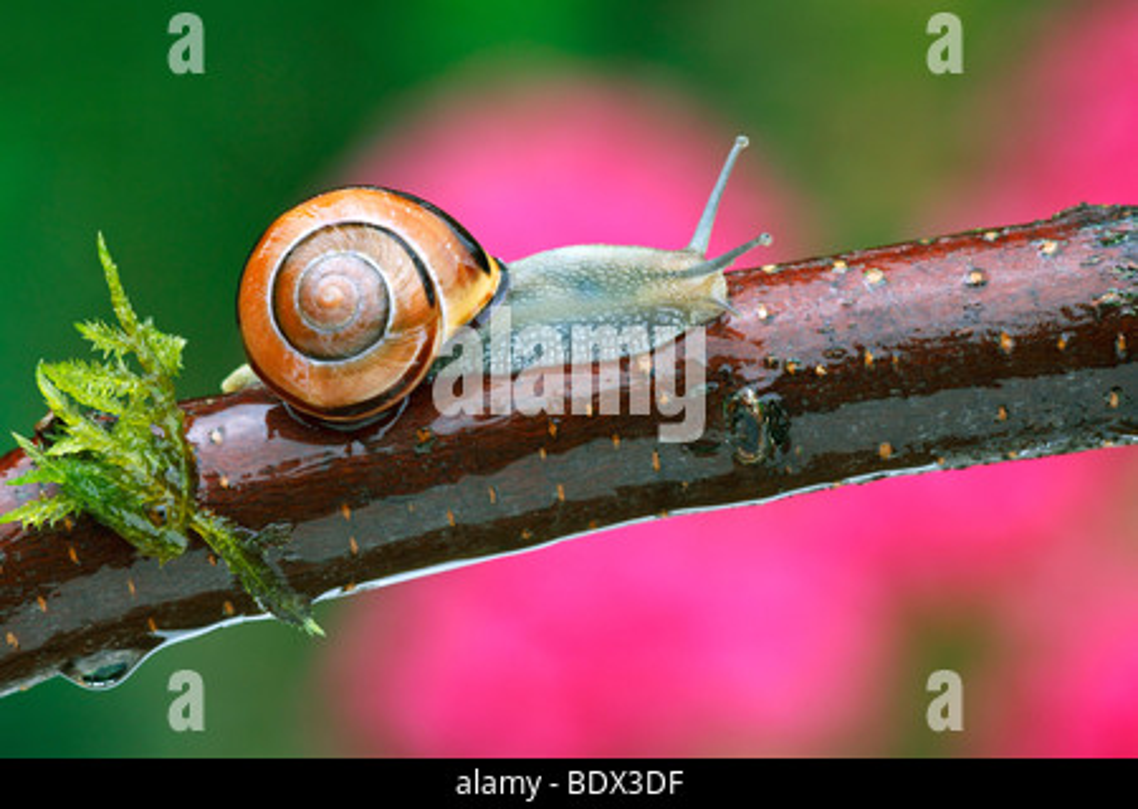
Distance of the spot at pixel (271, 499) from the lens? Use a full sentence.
As far as I can tell, the spot at pixel (271, 499) is 15.8 cm from the camera.
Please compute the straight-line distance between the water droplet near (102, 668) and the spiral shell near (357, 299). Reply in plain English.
Straight-line distance, the water droplet near (102, 668) to the spiral shell near (357, 299): 3.6 cm.
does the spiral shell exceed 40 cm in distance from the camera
No
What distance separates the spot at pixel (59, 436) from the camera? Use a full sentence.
In this image, the depth of the spot at pixel (59, 436) is roughly 16.2 cm.
